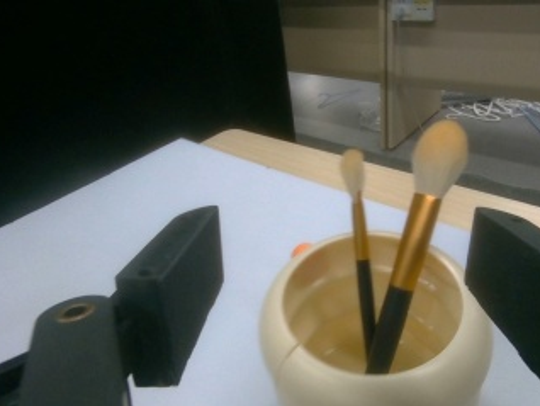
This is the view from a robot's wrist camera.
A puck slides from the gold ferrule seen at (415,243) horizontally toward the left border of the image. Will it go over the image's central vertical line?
yes
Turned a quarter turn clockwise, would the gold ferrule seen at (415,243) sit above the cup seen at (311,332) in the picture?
no
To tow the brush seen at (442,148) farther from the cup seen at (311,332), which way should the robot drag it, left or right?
right
